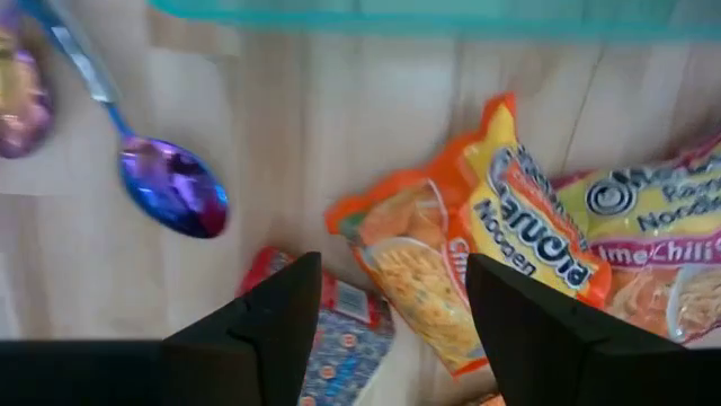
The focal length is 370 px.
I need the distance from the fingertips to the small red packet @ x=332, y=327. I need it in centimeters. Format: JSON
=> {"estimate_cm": 8.8}
